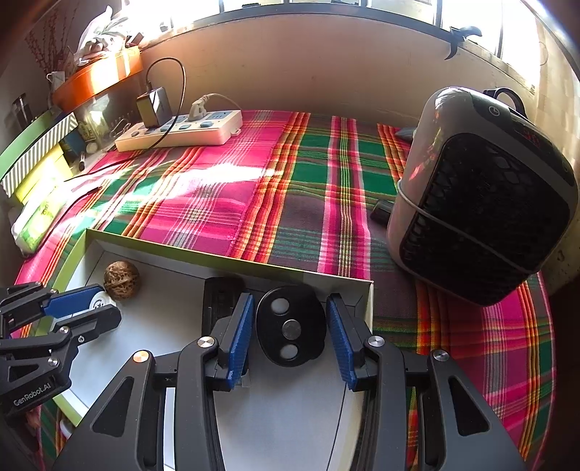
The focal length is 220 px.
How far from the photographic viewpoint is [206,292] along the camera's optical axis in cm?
12.3

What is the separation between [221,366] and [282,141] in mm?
271

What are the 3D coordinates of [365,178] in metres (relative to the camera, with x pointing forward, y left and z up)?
(0.223, -0.083, 0.070)

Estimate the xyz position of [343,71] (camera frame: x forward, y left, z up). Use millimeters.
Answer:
(309, -101, 314)

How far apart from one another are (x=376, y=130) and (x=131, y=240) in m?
0.35

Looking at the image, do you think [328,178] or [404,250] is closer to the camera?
[404,250]

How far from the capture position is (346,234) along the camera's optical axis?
6.88 inches

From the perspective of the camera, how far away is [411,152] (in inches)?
4.25

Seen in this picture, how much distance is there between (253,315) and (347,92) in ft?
1.36

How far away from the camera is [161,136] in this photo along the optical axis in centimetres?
27.8

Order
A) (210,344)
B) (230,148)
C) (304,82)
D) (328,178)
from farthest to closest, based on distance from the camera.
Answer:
(304,82)
(230,148)
(328,178)
(210,344)

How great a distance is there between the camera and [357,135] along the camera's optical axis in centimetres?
28.7

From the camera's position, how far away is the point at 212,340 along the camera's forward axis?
77 mm

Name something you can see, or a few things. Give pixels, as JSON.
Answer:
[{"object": "small heater", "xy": [482, 196]}]

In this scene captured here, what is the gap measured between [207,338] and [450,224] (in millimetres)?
130

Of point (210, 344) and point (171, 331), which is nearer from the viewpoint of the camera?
point (210, 344)

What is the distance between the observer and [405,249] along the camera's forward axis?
0.13 meters

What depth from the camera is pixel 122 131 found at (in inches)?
15.16
